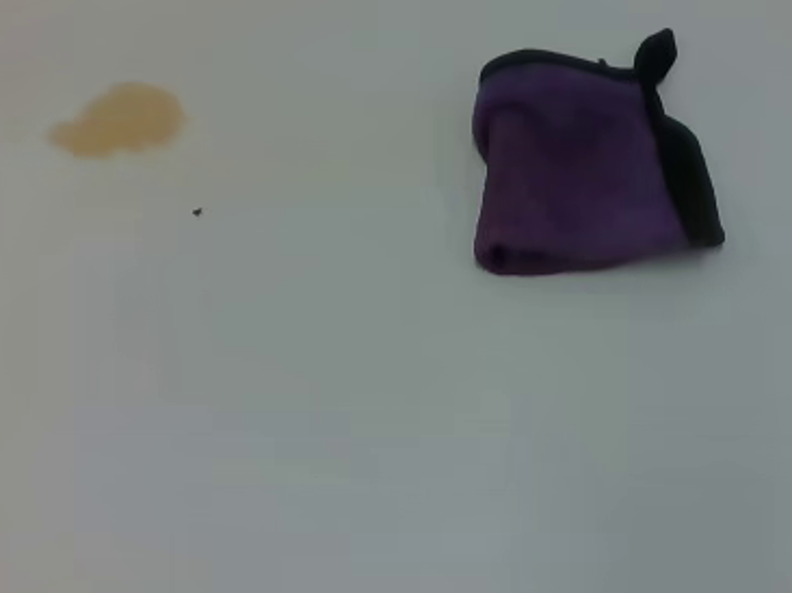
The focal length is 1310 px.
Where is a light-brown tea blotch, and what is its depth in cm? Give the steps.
Pixel: (117, 120)
Edge pixels: (51, 130), (182, 109)
Apparent size = √((182 − 51)² + (130 − 109)²) = 133 px
Physical size ≈ 6.1 cm
Distance = focal length × physical size ÷ apparent size = 1310 × 6.1 ÷ 133 = 60.1 cm
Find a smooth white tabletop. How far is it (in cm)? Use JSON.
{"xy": [449, 533], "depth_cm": 51.9}
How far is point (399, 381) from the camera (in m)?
0.556
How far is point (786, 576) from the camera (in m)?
0.512
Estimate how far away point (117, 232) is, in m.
0.594
